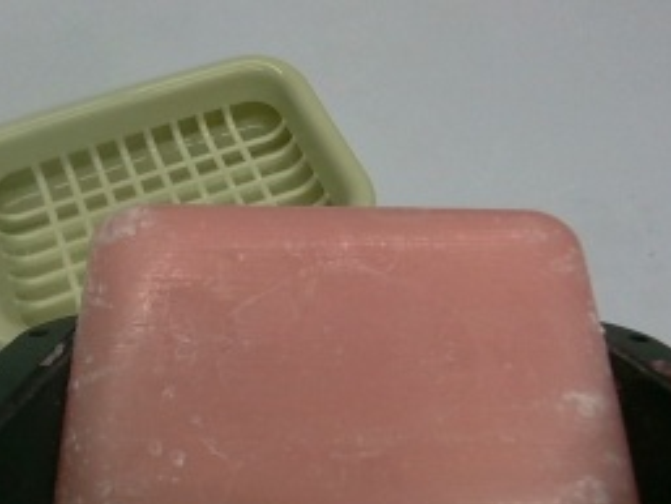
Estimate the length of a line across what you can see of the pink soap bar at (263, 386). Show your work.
True size ≈ 7.0 cm
Opposite edges: (71, 386), (612, 386)
Size in pixels = 612 − 71 = 541 px
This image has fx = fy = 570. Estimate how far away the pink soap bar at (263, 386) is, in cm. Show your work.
Distance from the camera = focal length × true size / size in pixels = 570 × 7.0 / 541 = 7.4 cm
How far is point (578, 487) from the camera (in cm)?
6.8
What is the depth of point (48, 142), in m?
0.184
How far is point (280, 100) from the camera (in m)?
0.194
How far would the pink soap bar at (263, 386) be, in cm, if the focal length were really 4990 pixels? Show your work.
Distance from the camera = focal length × true size / size in pixels = 4990 × 7.0 / 541 = 64.6 cm
